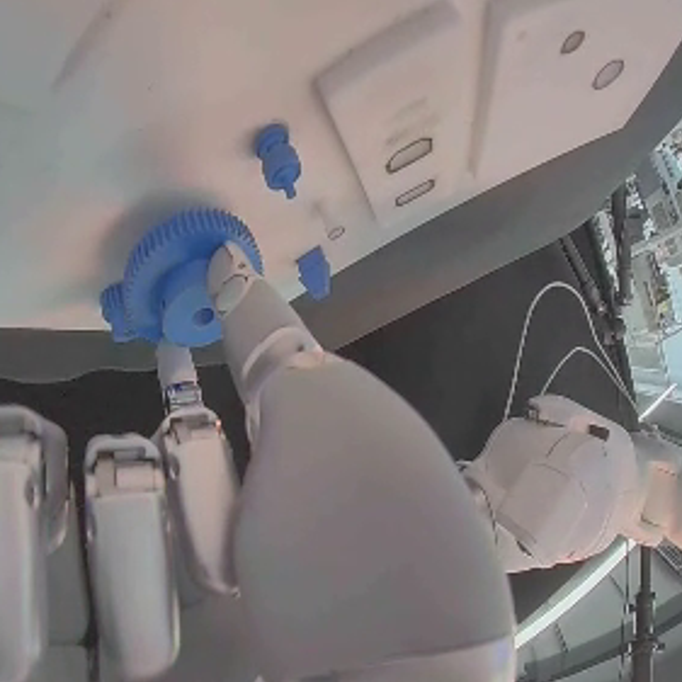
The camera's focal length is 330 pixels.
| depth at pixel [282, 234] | 18.3 centimetres |
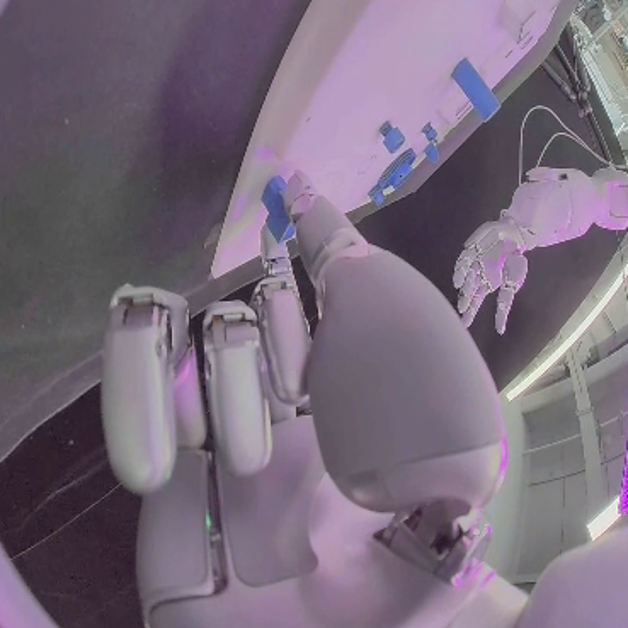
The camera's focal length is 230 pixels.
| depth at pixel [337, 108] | 7.8 centimetres |
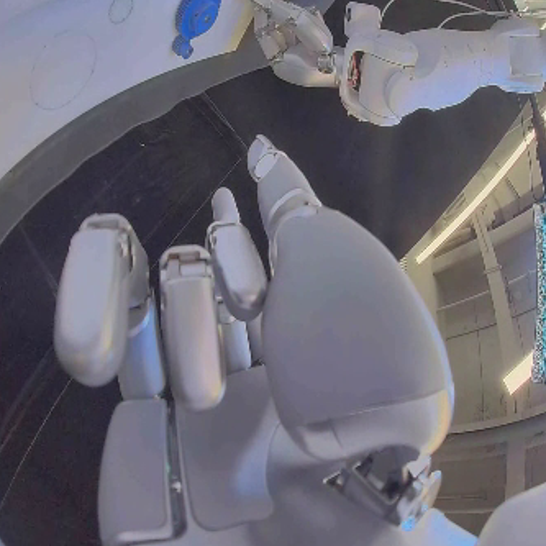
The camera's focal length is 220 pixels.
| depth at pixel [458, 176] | 91.0 centimetres |
